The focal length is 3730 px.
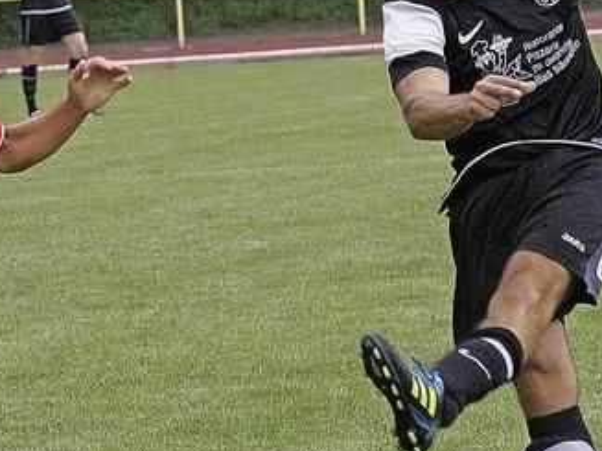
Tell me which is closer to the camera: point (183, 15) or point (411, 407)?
point (411, 407)

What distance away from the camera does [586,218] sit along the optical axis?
363 inches

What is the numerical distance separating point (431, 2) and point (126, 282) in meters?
9.86

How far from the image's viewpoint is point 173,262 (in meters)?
20.5

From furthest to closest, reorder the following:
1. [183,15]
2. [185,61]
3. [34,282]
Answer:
[183,15] → [185,61] → [34,282]

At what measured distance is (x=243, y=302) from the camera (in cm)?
1806

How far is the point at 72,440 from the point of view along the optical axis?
13.3m

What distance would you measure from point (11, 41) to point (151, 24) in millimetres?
2553

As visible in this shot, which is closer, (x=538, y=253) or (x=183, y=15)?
(x=538, y=253)

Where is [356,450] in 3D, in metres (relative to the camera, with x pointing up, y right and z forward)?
(-0.76, 0.19, 12.71)

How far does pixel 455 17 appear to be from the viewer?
31.9 ft

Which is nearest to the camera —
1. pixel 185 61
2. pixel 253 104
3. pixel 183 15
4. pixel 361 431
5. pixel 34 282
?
pixel 361 431

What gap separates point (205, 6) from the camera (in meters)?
67.1

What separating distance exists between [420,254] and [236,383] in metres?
5.43

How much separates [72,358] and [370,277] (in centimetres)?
328

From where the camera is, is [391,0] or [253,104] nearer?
[391,0]

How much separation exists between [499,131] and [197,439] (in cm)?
360

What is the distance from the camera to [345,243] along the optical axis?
21.0 metres

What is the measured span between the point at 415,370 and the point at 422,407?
81 mm

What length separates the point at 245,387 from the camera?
14638 mm

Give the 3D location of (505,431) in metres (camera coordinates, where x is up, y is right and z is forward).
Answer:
(-0.72, 0.71, 13.06)

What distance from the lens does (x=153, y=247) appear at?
2151 centimetres

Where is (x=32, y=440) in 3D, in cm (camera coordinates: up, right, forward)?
(-77, -97, 1340)
